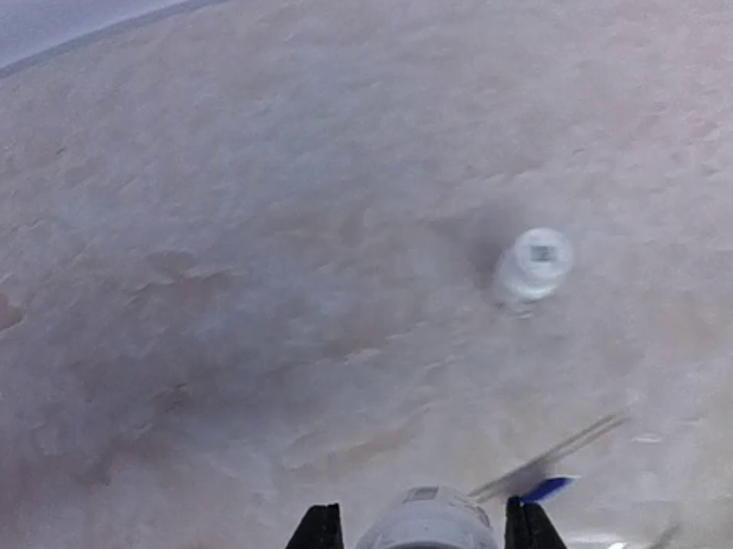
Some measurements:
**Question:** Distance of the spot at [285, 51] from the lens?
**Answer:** Maybe 352 mm.

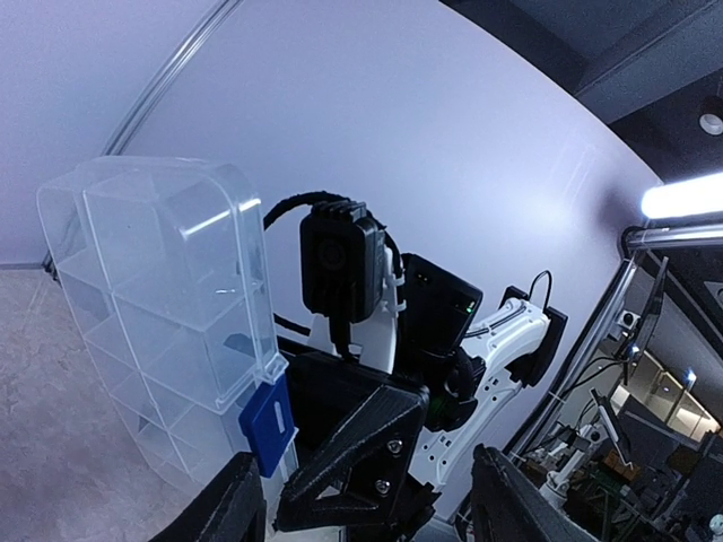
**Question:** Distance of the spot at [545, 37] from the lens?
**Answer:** Maybe 2651 mm.

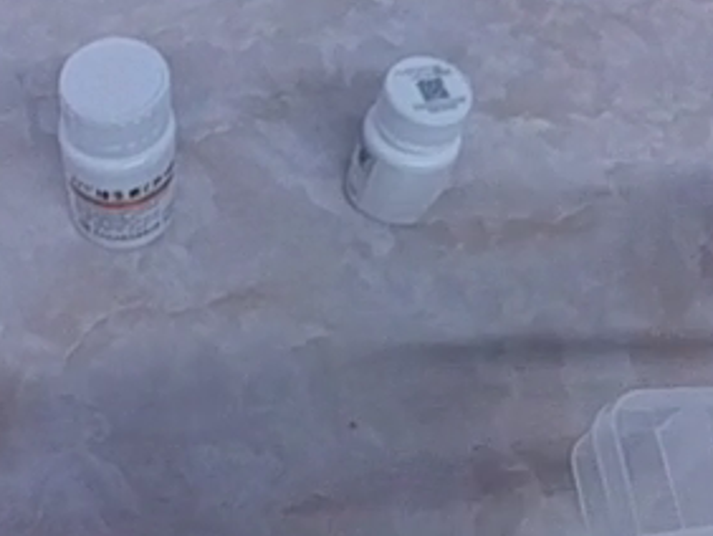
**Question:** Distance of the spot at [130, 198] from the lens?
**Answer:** Maybe 241 mm.

